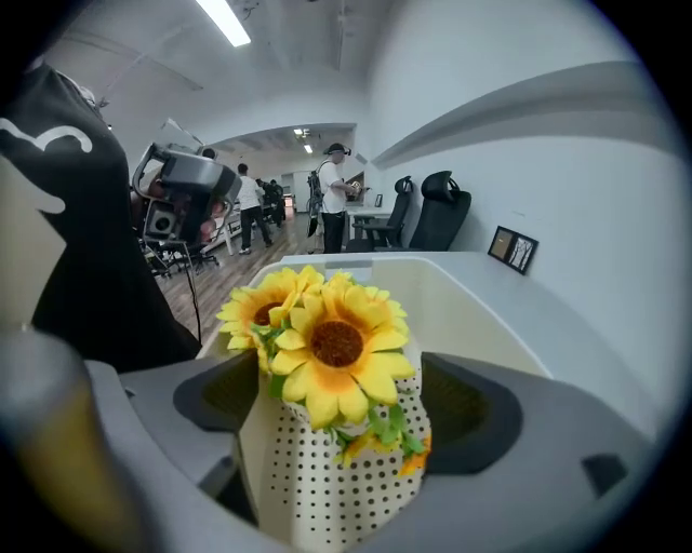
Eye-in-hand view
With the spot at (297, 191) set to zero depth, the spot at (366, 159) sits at -2.37 metres.
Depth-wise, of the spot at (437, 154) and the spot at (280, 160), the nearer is the spot at (437, 154).
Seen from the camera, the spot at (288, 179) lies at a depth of 4.47 metres.
